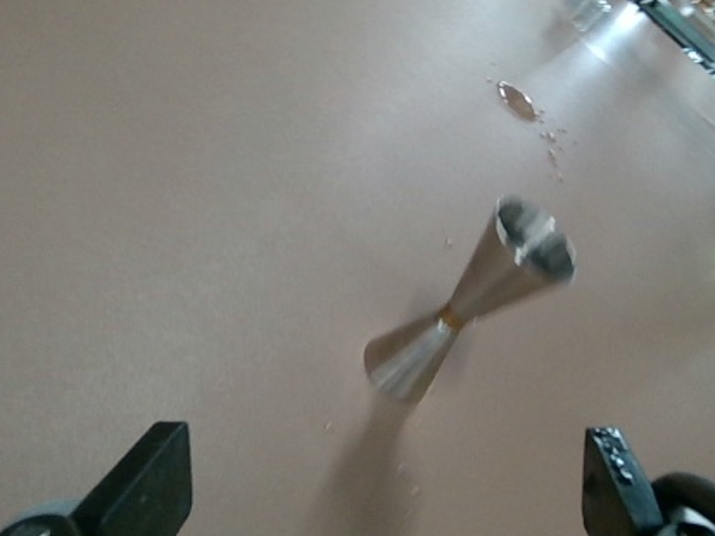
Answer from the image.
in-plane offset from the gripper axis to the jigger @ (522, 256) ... Right 5 cm, up 3 cm.
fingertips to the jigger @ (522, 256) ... 14 cm.
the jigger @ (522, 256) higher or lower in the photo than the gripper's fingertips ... Higher.
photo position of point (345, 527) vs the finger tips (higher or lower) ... Lower.
